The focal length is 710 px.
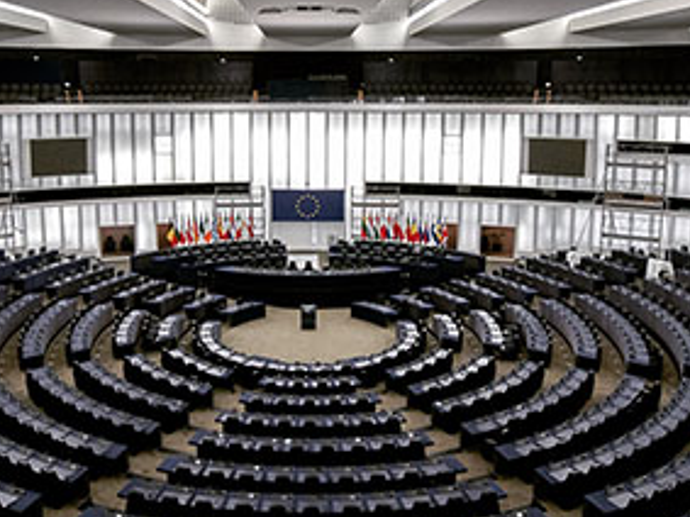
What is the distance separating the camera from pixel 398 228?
1289 inches

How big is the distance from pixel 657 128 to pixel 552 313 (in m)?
14.5

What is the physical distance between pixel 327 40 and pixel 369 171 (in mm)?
6917

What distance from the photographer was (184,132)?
3477 centimetres

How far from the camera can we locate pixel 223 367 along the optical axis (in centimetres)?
1908

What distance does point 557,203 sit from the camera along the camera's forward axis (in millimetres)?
32951

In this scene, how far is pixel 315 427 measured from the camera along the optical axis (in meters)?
15.1

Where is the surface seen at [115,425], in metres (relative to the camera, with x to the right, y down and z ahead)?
(-4.81, 3.47, 14.71)

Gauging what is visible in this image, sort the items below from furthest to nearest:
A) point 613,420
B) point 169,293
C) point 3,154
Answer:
point 3,154 > point 169,293 > point 613,420

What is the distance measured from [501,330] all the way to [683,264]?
11.3 meters

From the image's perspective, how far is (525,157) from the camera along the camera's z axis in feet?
110

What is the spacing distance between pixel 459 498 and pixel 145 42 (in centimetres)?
2609

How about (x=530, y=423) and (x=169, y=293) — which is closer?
(x=530, y=423)

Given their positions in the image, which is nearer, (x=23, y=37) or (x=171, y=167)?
(x=23, y=37)

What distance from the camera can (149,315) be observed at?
2340 centimetres

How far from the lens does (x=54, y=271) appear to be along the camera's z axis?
26.4 m

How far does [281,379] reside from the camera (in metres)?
18.5

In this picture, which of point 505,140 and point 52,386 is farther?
point 505,140

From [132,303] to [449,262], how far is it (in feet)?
42.0

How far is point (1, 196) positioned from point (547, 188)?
82.9ft

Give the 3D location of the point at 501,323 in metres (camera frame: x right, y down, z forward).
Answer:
(4.92, 2.02, 23.08)

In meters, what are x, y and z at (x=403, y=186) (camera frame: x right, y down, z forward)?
(2.85, -3.64, 35.52)

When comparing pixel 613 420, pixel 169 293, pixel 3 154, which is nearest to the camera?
pixel 613 420
